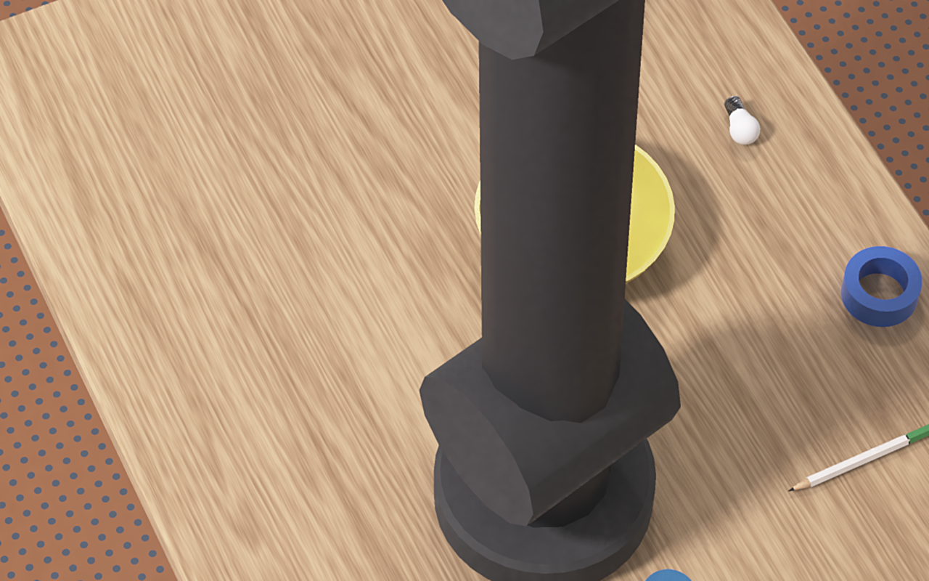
From the camera's point of view, which is nearer: the point at 620,103 or the point at 483,472?
Answer:
The point at 620,103
Estimate the camera's range to the bulb at 741,122. I need it in cm. Round it.
Answer:
182 cm
what is distance of the point at 525,508 to the camera
I need it in cm. Round it.
Answer:
155 cm
Tell me the distance between the bulb at 741,122 and the point at 645,221. I need it in cm. Round it.
Answer:
10 cm
